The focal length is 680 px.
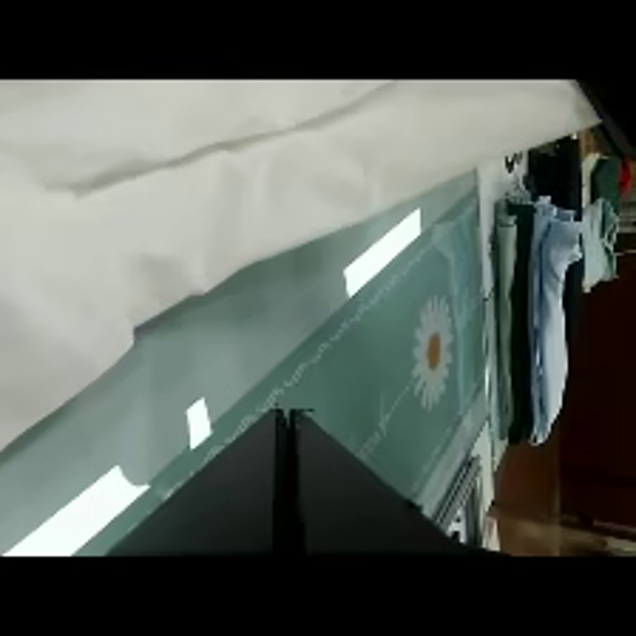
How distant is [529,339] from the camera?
0.995m

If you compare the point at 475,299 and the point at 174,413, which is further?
the point at 475,299

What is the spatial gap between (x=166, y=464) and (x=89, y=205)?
14.2 cm

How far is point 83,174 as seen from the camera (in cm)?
30.1

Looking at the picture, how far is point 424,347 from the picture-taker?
678 millimetres

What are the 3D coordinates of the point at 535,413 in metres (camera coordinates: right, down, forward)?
(0.358, 0.126, 1.023)

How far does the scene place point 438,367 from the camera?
722 millimetres

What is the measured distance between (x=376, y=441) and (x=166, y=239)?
0.315 metres

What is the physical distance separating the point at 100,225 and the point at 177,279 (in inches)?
2.24

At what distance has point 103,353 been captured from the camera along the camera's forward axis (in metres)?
0.320

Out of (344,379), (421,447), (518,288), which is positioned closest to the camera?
(344,379)

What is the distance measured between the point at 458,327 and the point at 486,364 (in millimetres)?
133

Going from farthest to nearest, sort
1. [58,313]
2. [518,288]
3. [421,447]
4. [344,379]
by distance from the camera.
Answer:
1. [518,288]
2. [421,447]
3. [344,379]
4. [58,313]

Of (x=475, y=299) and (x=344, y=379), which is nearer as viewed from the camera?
(x=344, y=379)

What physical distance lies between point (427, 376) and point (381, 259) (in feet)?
0.545

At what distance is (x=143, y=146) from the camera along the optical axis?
12.99 inches

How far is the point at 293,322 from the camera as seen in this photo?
18.15 inches

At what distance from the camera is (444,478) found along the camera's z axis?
0.763m

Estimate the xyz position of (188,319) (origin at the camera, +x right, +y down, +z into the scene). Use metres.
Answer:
(-0.058, -0.005, 0.369)

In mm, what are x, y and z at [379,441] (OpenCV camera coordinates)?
(72, 99, 598)

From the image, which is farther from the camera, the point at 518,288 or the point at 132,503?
the point at 518,288

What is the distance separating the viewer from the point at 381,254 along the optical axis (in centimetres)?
57.9

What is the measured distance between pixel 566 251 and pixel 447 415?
1.309 ft
